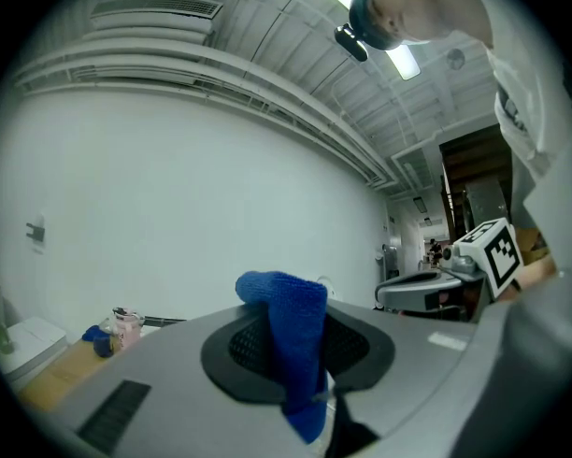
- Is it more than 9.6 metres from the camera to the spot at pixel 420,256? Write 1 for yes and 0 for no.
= 0
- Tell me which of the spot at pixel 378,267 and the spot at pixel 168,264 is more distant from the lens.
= spot at pixel 378,267
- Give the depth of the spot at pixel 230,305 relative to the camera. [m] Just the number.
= 0.9
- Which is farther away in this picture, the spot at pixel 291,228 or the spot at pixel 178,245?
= spot at pixel 291,228
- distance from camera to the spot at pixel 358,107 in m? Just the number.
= 1.3
